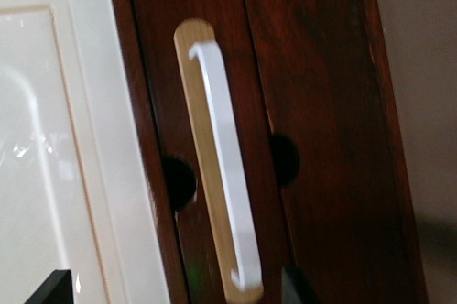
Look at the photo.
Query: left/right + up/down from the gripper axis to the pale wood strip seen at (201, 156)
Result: 0.013 metres right; 0.029 metres up
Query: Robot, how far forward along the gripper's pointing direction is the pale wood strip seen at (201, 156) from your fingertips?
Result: 0.087 metres
